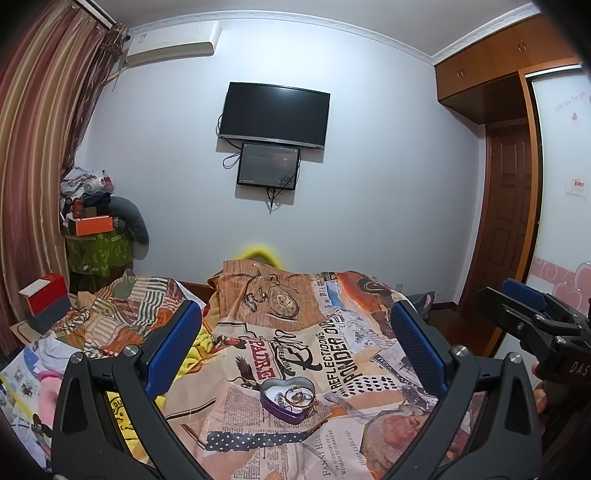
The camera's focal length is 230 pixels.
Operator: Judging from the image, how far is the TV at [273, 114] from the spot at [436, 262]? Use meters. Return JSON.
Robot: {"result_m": 1.918}
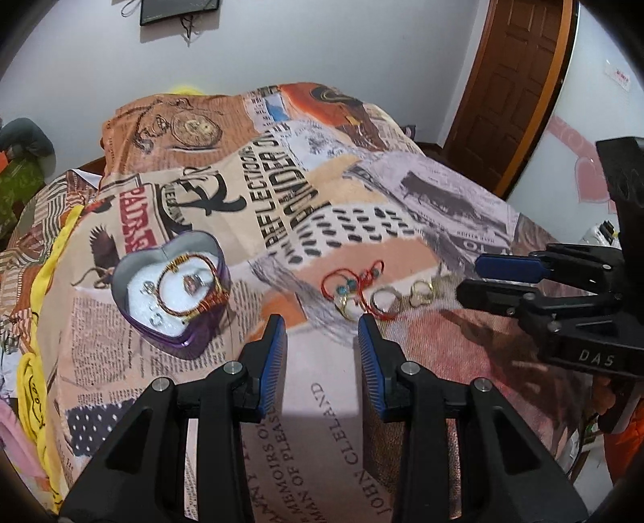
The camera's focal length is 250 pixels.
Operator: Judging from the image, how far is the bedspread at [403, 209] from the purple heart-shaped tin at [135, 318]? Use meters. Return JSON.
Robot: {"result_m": 0.256}
